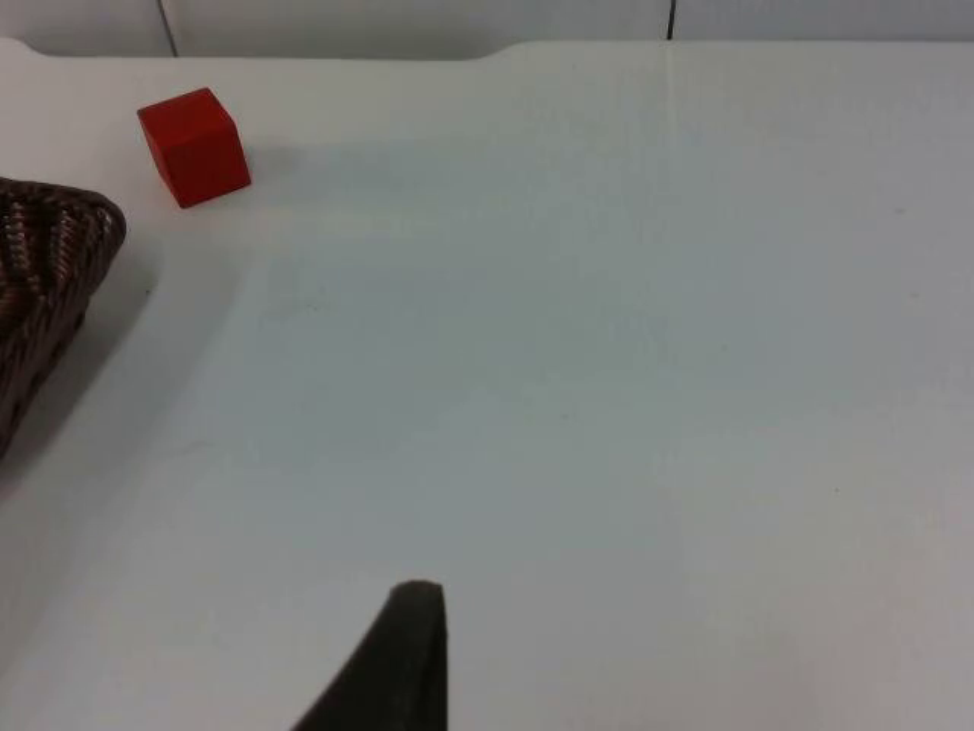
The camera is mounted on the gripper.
lens-to-red cube distance (metres) = 0.580
the red cube width estimate (metres) = 0.055
